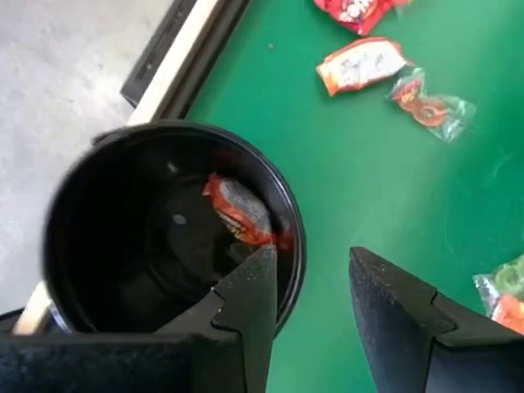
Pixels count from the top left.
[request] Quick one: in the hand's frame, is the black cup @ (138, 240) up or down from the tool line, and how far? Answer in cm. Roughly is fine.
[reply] The TCP, moving up or down in the tool frame to center on the black cup @ (138, 240), needs to go 8 centimetres down.
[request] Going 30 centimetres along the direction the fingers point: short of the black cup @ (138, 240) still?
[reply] No.
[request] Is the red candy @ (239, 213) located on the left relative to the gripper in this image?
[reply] Yes.
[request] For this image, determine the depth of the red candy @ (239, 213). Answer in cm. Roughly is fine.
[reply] Relative to the camera, the red candy @ (239, 213) sits at a depth of 29 centimetres.
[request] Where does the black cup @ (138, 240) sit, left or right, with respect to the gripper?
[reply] In this image, the black cup @ (138, 240) sits on the gripper's left.
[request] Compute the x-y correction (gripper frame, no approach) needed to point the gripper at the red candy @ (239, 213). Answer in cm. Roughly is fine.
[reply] To center the red candy @ (239, 213) on the tool axis, the gripper moves 5 centimetres to the left and 5 centimetres down.
